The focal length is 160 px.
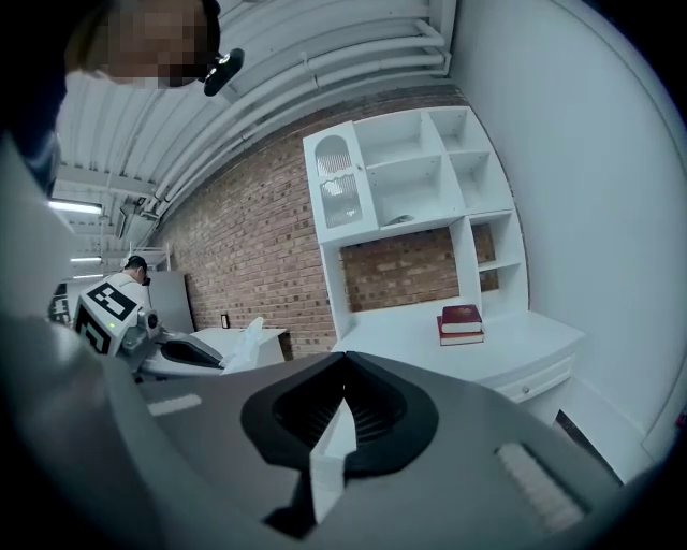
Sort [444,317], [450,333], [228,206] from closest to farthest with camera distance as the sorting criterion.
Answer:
[450,333]
[444,317]
[228,206]

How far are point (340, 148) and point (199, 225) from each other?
1.945 metres

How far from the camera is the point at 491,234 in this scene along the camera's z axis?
0.779m

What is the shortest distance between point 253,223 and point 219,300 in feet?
3.040

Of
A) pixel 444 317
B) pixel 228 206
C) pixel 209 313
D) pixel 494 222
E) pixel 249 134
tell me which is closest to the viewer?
pixel 444 317

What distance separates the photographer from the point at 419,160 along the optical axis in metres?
0.665

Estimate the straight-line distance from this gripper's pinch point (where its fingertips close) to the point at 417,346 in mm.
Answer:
617

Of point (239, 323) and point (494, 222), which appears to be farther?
point (239, 323)

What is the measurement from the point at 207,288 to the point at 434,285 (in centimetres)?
222.0

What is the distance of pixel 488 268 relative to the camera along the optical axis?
0.599 meters

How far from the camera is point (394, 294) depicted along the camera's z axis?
101.1 centimetres

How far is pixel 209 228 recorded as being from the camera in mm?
1464

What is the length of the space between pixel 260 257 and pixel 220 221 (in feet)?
2.376

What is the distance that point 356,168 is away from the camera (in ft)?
2.307

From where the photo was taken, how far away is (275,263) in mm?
1233

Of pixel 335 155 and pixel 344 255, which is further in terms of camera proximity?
pixel 344 255

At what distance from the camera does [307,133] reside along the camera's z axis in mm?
1100

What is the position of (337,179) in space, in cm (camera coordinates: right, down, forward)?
(-4.3, -46.0, 73.8)

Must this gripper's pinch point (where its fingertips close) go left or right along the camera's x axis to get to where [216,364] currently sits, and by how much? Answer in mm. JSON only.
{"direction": "left", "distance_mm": 140}

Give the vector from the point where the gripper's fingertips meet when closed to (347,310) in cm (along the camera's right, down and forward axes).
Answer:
(1.3, 18.3, 87.8)

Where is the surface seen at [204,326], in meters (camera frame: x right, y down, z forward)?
(-1.782, 0.668, 1.600)

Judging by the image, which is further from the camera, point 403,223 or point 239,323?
point 239,323

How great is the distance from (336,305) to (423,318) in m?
0.493

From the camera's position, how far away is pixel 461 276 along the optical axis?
787mm

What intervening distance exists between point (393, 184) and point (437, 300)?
76.1cm

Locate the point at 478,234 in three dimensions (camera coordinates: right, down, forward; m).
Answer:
(0.833, -0.241, 0.845)

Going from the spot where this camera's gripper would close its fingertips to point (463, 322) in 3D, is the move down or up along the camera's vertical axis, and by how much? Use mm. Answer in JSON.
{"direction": "down", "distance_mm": 137}
